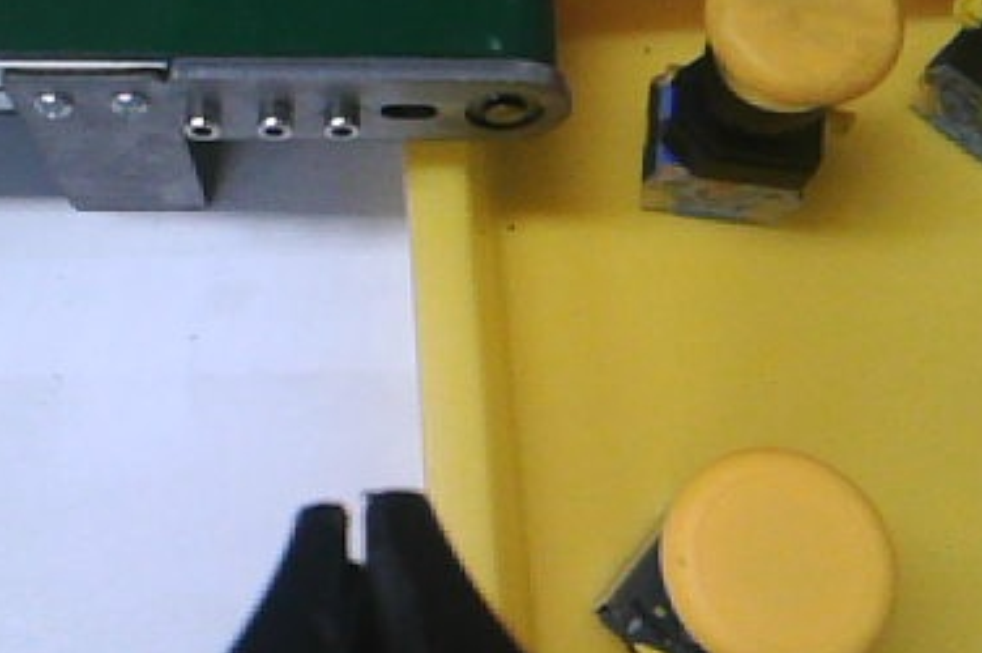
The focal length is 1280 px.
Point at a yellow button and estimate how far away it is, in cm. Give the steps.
Position in the image: (774, 547)
Edges: (701, 643), (856, 488)
Span in the image = sqrt((856 - 701)**2 + (643 - 488)**2) = 219 px
Physical span ~ 3.8 cm
Depth = focal length * physical span / span in the image = 1280 * 3.8 / 219 = 22.2 cm
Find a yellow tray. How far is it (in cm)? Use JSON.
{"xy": [954, 333], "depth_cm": 30.7}
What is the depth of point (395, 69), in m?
0.255
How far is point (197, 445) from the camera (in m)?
0.300
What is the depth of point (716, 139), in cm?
28.7
